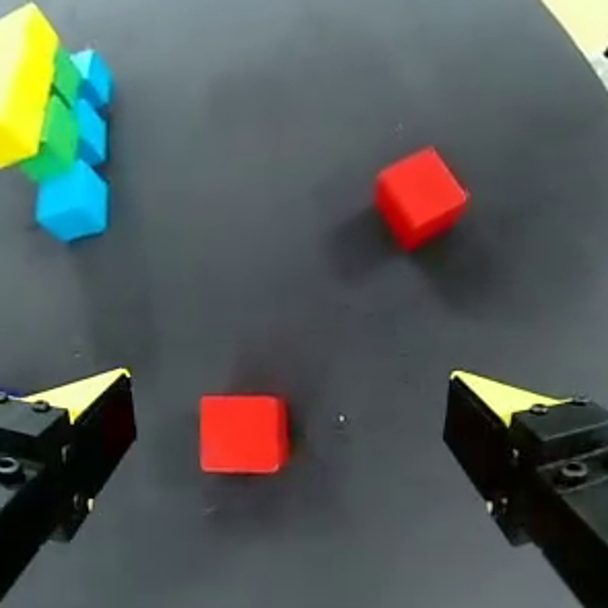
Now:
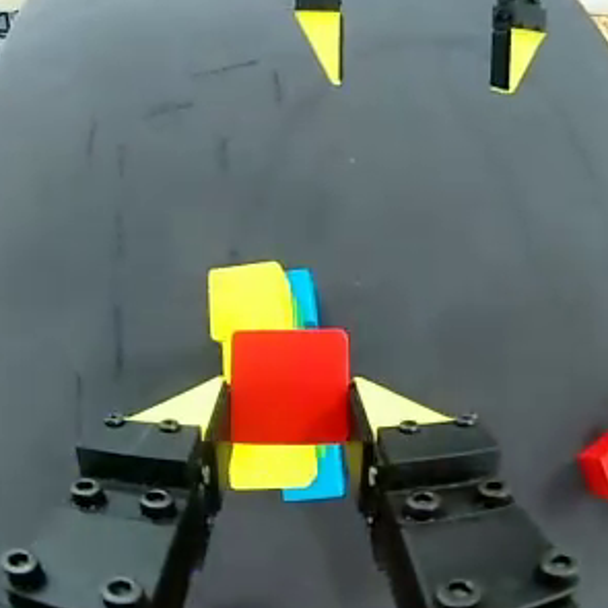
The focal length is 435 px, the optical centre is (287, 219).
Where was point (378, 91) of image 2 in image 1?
out of view
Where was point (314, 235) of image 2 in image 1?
[120, 46]
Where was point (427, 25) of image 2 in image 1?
out of view
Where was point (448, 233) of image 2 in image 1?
[231, 25]
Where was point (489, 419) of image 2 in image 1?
[255, 160]
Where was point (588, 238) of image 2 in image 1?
[383, 15]
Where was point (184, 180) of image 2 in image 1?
hidden
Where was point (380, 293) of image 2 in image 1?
[162, 72]
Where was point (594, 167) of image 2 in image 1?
out of view
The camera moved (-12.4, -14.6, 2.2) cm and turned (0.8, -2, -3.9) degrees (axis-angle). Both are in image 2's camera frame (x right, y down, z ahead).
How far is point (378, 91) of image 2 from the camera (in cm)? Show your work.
In image 1: out of view, so can't triangulate
Depth by eye ≈ 32.4 cm
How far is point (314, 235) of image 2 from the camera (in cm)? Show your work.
In image 1: (120, 46)
Lens distortion: too large to triangulate
Depth by eye ≈ 27.8 cm
